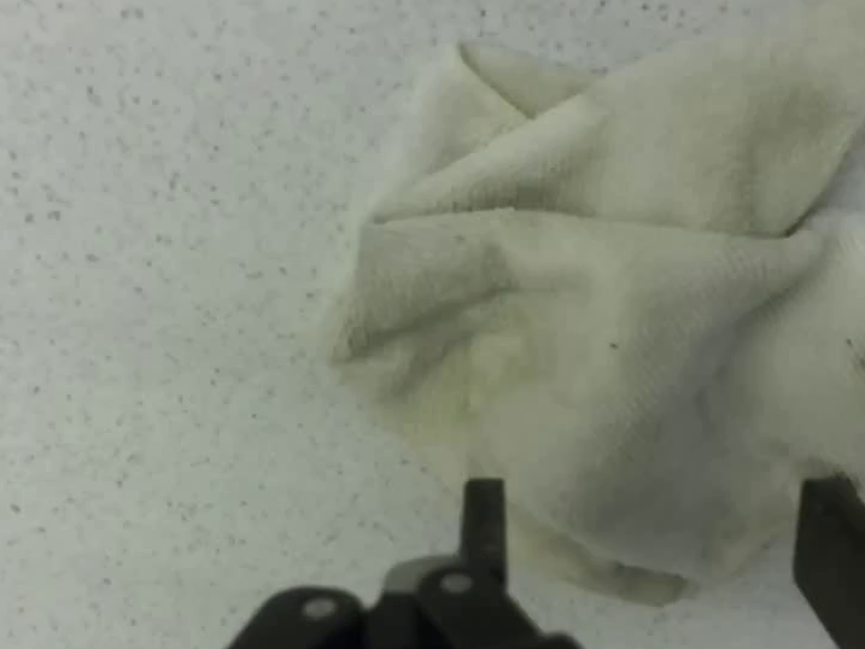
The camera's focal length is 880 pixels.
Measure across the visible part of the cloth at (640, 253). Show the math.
Real size ≈ 14.6 cm
Edge pixels: (610, 74), (696, 581)
Size in pixels = √((696 − 610)² + (581 − 74)²) = 514 px
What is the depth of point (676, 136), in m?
0.216
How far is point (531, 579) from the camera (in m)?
0.292
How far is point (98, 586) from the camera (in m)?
0.282
